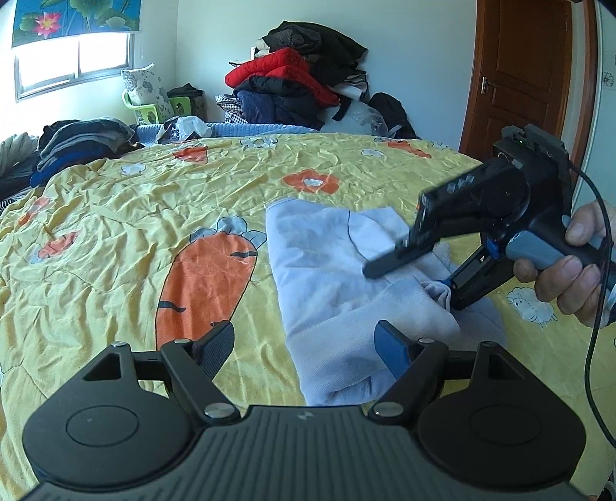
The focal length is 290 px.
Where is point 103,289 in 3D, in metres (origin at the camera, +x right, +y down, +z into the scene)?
(-0.206, 0.032, 0.243)

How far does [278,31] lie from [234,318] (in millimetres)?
2055

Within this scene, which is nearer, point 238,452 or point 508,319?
point 238,452

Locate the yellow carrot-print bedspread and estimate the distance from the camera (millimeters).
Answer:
(154, 216), 362 millimeters

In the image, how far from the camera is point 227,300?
25.1cm

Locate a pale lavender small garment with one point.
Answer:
(339,285)

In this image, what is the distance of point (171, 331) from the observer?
0.707 ft

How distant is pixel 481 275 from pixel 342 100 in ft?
5.783

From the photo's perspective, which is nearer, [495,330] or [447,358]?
[447,358]

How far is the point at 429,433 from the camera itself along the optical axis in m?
0.049

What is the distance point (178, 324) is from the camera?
0.222 metres

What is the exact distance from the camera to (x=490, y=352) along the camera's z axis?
0.080 meters

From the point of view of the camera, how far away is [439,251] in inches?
11.74

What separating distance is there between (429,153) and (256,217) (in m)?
0.606

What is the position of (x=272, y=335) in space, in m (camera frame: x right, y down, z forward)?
(-0.026, 0.061, 0.221)

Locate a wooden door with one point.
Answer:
[528,73]

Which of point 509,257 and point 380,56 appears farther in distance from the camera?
point 380,56

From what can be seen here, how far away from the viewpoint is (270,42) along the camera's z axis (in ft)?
4.815

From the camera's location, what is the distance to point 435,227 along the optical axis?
0.599 ft

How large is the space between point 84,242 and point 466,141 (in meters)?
2.332
